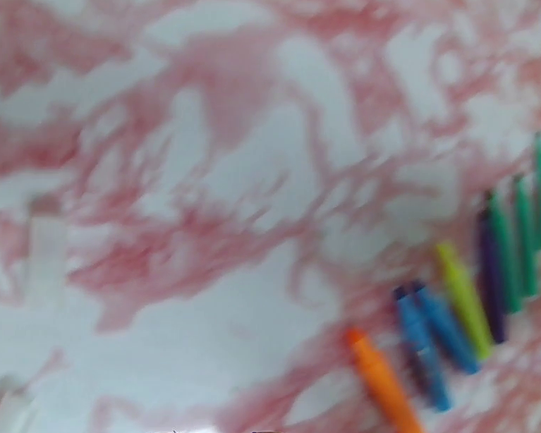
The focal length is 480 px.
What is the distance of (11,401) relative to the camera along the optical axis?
16.1 centimetres

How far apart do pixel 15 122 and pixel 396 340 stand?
249 millimetres

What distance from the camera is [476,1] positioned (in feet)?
1.200

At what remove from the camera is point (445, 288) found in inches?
12.67

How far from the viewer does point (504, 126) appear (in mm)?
380

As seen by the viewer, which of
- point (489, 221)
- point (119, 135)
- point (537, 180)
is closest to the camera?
point (119, 135)

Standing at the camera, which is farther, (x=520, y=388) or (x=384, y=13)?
(x=520, y=388)

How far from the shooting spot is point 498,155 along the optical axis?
371 millimetres

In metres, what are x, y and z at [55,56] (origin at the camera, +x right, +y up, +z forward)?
(-0.086, 0.066, 0.172)

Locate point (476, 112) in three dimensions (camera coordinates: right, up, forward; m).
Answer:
(0.167, 0.082, 0.350)

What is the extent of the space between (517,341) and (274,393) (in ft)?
0.975

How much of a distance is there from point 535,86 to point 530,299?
0.219 m

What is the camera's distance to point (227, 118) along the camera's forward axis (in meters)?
0.219

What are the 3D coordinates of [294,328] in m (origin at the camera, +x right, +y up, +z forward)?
(0.013, -0.057, 0.243)

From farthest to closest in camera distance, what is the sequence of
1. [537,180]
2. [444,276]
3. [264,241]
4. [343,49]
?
[537,180]
[444,276]
[343,49]
[264,241]

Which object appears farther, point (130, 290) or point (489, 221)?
point (489, 221)

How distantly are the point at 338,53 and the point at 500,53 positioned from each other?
22.5cm

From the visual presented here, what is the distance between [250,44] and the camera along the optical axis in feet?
0.743

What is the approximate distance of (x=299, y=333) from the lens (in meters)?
0.245

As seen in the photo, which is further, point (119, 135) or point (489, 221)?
point (489, 221)

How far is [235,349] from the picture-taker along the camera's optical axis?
222mm

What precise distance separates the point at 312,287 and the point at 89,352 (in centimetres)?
11.9

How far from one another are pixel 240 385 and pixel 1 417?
0.115 meters
